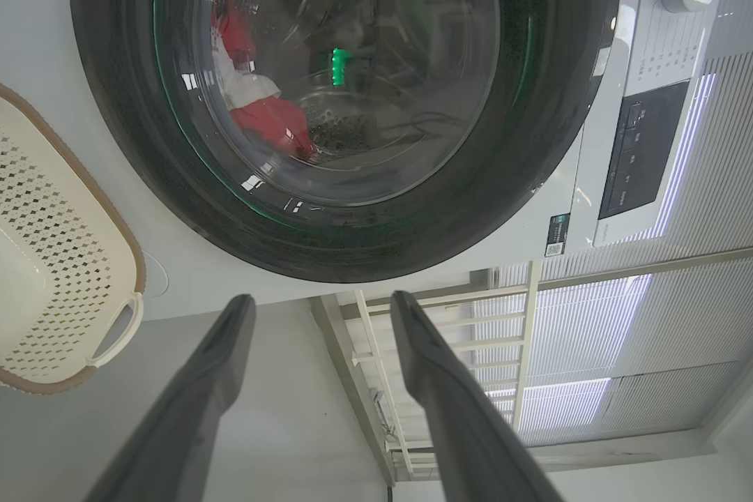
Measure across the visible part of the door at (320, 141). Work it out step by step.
Actual size ≈ 46.7 cm
Edges: (116, 141), (572, 141)
Size in the image = 572 - 116 = 456 px
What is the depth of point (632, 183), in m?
0.41
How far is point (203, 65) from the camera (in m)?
0.37
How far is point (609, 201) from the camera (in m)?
0.42
